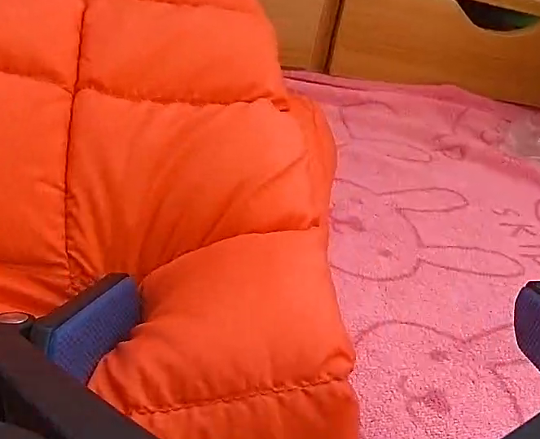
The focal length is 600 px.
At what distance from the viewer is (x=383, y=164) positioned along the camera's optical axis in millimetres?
330

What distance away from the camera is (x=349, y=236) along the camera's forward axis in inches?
10.48

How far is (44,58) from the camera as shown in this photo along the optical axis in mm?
170

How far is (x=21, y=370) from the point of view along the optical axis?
3.09 inches

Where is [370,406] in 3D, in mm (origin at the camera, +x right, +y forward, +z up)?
(31, 188, -60)

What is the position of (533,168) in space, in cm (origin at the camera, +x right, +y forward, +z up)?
(15.9, 34.5, 2.9)

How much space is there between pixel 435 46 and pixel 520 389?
27.3 centimetres

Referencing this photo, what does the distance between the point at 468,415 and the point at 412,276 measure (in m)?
0.074

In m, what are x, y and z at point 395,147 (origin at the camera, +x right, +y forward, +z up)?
(0.073, 0.349, 0.041)

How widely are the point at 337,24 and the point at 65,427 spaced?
0.365 m

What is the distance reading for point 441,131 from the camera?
1.214 feet

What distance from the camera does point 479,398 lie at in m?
0.195

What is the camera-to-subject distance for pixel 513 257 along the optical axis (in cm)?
27.1

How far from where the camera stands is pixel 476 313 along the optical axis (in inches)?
9.19

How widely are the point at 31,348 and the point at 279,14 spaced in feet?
1.112

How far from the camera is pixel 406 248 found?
26.5cm
